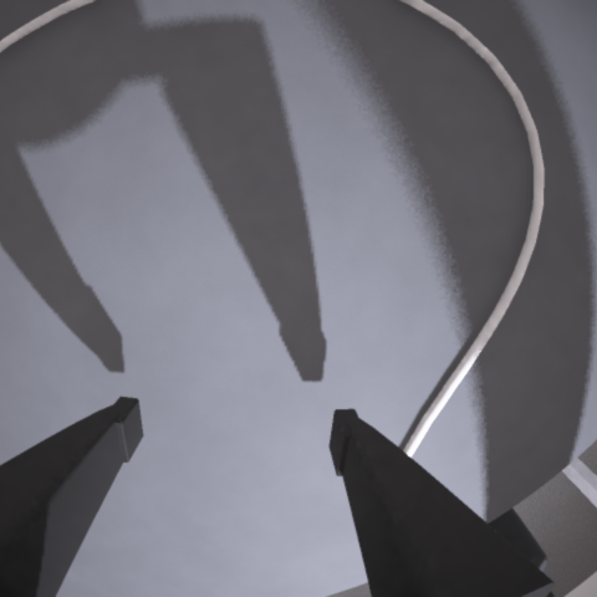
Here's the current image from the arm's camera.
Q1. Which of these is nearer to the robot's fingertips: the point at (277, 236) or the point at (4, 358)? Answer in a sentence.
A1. Of the point at (4, 358) and the point at (277, 236), the fingertips are closer to the point at (277, 236).

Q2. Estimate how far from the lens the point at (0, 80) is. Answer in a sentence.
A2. The distance between the lens and the point at (0, 80) is 11 cm.

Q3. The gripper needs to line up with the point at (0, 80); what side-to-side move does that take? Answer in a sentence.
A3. Laterally, the point at (0, 80) lies away from the gripper tips by 12 cm to the left.

